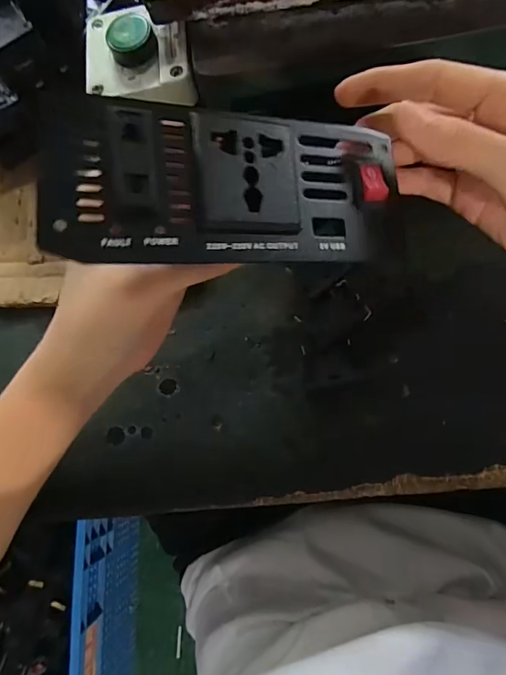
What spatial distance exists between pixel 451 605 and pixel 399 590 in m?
0.035

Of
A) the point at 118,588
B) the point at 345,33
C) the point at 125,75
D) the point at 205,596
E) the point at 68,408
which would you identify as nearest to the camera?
the point at 68,408

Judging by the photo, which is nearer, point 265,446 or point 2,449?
point 2,449

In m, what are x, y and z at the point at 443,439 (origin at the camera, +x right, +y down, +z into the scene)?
(0.111, 0.059, 0.254)

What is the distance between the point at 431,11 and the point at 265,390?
0.774 feet

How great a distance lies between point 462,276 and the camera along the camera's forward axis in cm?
27.1

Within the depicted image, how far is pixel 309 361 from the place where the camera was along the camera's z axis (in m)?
0.266

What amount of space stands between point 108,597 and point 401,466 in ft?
2.431

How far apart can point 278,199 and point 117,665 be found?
0.924 metres

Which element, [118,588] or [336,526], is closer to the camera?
[336,526]

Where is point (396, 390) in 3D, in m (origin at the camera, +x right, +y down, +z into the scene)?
(0.086, 0.032, 0.262)

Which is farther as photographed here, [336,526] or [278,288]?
[336,526]

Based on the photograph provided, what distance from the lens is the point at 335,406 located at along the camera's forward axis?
26.0 centimetres

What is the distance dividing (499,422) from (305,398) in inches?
4.40

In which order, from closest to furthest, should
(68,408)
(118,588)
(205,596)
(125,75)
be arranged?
(68,408) < (125,75) < (205,596) < (118,588)

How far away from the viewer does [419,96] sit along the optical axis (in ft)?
0.633

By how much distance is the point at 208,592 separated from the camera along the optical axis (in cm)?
38.7

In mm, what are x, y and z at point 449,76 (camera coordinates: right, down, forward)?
(83, -110, 184)

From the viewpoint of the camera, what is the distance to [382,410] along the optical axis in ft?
0.851

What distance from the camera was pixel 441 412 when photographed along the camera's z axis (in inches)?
10.14

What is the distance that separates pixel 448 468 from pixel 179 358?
0.570ft

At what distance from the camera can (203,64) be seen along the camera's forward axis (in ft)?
0.838

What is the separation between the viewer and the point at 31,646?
80.2 centimetres
